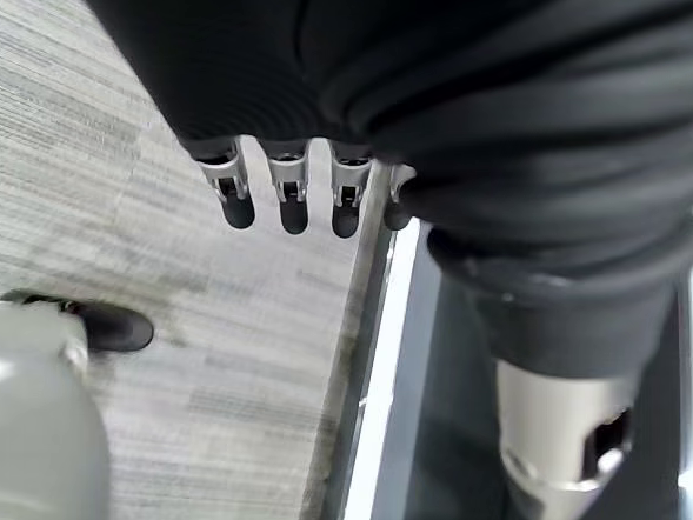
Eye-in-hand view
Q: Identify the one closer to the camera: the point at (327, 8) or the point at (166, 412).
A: point at (327, 8)
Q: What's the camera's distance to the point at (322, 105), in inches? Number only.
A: 2.7
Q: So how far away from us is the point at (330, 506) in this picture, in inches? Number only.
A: 23.4
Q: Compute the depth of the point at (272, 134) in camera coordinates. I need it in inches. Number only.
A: 3.4
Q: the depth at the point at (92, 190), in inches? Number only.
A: 20.5
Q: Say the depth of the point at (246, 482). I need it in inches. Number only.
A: 21.5
